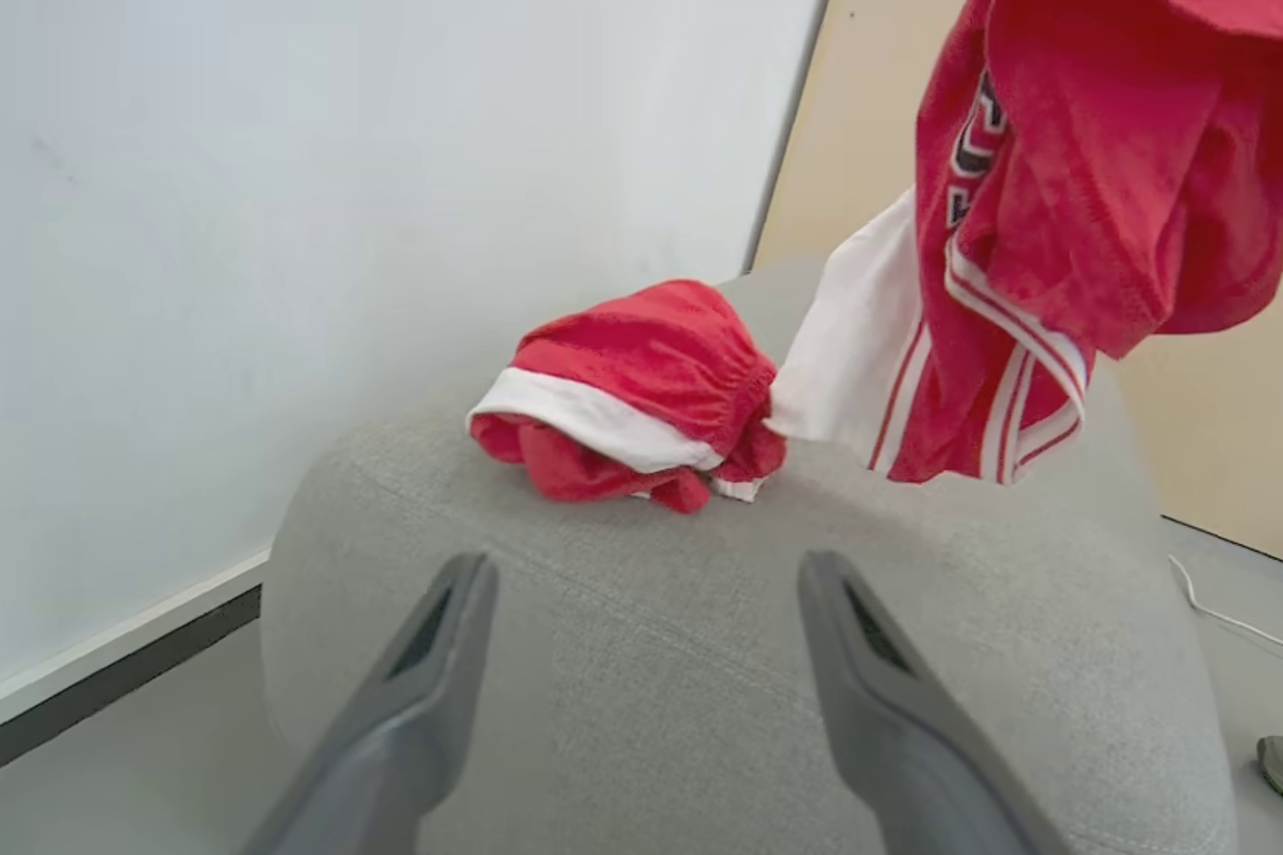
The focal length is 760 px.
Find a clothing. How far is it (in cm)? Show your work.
Pixel: (620, 407)
Edge pixels: (602, 303), (641, 494)
Span in the image = √((641 - 602)² + (494 - 303)²) = 195 px
Real span ≈ 10.6 cm
Distance from the camera = focal length · real span / span in the image = 760 · 10.6 / 195 = 41.3 cm
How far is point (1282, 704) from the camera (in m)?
1.013
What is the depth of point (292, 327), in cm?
65.0
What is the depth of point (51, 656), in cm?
56.9
